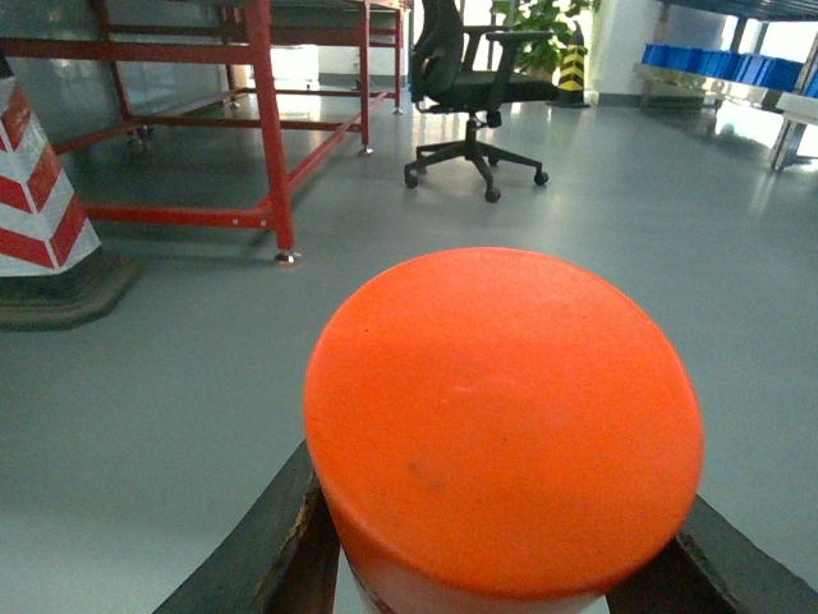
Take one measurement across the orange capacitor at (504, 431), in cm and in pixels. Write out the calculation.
True size ≈ 4.7 cm
Endpoints: (306, 431), (701, 431)
Apparent size = 701 - 306 = 395 px
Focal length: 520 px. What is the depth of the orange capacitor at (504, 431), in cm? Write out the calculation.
Distance = focal length × true size / apparent size = 520 × 4.7 / 395 = 6.2 cm
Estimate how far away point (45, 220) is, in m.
1.185
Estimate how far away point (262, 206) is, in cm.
155.2
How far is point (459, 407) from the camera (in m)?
0.061
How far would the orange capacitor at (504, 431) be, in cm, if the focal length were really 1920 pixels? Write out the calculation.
Distance = focal length × true size / apparent size = 1920 × 4.7 / 395 = 22.8 cm
